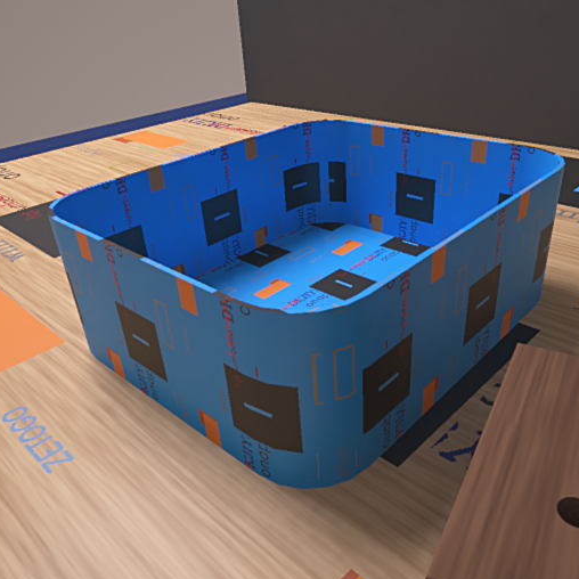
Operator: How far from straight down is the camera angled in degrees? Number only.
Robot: 61
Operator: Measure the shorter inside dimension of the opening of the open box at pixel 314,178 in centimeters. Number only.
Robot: 22.6
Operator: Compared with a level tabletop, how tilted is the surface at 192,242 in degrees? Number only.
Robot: 90
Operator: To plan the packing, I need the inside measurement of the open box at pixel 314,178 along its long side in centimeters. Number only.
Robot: 26.5
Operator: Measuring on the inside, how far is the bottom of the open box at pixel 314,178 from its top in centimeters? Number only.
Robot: 9.5
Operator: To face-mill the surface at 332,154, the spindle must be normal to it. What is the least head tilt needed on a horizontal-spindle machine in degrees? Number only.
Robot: 0
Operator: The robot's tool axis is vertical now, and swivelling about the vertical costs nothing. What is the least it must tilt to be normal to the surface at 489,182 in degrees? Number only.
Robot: 90
